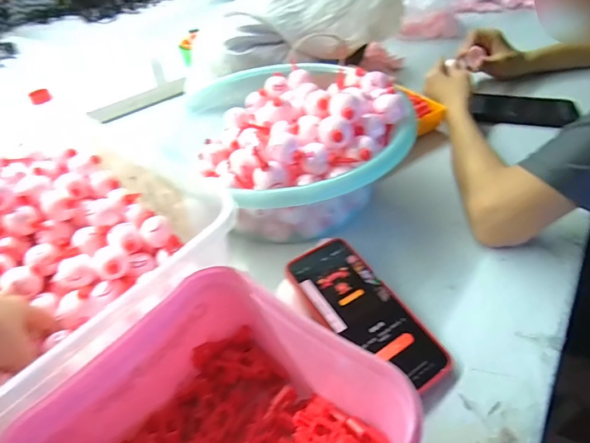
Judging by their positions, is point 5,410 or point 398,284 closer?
point 5,410

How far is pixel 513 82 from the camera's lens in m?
0.730

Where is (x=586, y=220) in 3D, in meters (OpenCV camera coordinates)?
(0.334, -0.001, 0.443)

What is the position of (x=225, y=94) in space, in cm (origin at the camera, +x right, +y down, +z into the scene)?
(-12.9, -23.7, 71.9)

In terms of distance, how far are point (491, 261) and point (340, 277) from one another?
0.559 ft

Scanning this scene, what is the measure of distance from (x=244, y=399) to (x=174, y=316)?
9.3cm

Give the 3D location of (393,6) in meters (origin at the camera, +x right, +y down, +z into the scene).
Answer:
(0.173, -0.377, 0.677)

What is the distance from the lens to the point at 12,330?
0.294 metres

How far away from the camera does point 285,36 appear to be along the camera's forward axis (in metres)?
0.706

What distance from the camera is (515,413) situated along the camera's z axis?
1.015 feet

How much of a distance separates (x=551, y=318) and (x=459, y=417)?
0.446ft

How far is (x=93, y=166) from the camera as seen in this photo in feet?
1.588

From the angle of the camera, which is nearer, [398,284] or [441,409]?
[441,409]

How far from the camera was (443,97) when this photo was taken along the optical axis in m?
0.602

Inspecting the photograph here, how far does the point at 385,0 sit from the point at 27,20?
141.0 centimetres

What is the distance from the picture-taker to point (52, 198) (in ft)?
1.440

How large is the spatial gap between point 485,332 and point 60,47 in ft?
4.528

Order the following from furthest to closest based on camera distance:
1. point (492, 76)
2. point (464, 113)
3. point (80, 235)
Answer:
point (492, 76), point (464, 113), point (80, 235)

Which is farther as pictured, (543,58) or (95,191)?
(543,58)

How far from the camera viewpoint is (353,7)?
67.0 cm

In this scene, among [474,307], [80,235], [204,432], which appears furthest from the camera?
[80,235]

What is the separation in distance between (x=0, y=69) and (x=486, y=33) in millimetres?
1226

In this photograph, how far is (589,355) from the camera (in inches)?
24.63
